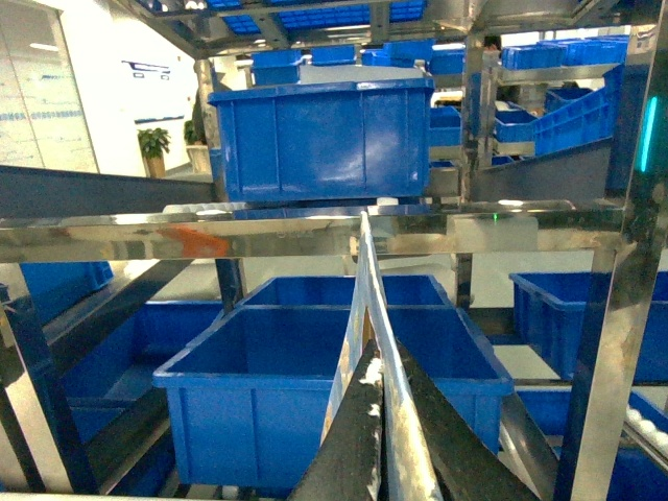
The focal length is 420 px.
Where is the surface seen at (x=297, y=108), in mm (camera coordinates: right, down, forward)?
(-70, -229, 639)

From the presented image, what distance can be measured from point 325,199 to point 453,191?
1.450 ft

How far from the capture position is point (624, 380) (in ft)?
1.329

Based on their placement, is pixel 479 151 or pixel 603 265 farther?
pixel 479 151

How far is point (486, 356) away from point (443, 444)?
1.868ft

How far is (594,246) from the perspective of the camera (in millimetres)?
358

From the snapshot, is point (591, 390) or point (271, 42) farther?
point (271, 42)

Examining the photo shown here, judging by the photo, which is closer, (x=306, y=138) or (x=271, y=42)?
(x=306, y=138)

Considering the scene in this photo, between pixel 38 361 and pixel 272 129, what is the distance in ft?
1.432

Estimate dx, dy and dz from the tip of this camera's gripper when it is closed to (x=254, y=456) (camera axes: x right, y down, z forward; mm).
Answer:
(-129, 244, 459)

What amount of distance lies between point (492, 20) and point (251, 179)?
2.112ft

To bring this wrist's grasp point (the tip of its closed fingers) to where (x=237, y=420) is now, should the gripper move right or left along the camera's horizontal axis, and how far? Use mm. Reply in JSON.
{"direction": "left", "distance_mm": 150}

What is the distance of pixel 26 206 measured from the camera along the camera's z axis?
490mm

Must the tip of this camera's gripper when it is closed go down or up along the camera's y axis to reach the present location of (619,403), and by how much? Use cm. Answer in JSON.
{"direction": "down", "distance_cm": 12.3}

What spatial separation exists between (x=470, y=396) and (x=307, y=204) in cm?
39.0

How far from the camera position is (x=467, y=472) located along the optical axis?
0.203 ft

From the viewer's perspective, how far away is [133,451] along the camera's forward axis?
2.295 ft

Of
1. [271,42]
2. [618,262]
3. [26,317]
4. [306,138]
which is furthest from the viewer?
[271,42]

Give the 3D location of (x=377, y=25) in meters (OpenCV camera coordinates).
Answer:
(0.068, -0.482, 0.866)

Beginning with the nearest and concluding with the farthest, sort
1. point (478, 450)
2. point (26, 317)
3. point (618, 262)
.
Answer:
point (478, 450), point (618, 262), point (26, 317)

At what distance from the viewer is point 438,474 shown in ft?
0.209

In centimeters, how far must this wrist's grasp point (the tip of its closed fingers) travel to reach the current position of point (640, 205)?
34.6

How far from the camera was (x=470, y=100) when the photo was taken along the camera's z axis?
3.185 feet

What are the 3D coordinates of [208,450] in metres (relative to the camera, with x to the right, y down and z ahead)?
(-0.185, 0.262, 0.567)

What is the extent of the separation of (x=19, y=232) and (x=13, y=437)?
0.288m

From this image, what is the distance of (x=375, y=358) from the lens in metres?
0.087

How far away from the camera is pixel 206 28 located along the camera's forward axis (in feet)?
3.060
